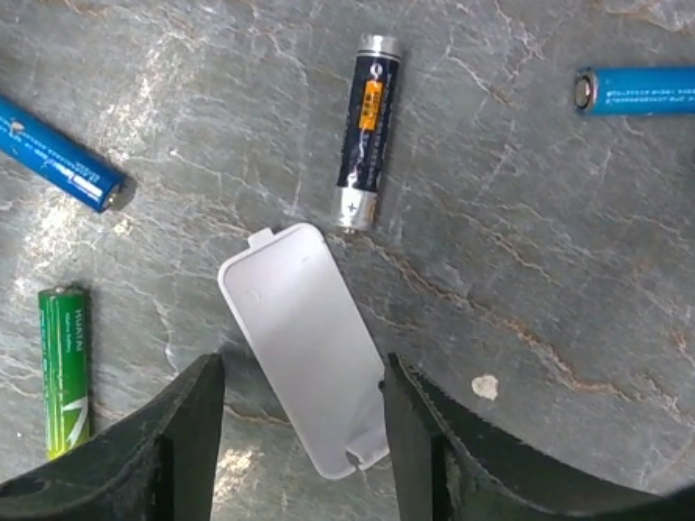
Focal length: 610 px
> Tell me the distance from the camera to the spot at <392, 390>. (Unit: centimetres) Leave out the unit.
13.5
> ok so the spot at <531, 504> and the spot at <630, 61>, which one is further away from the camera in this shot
spot at <630, 61>
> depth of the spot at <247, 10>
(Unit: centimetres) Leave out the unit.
14.0
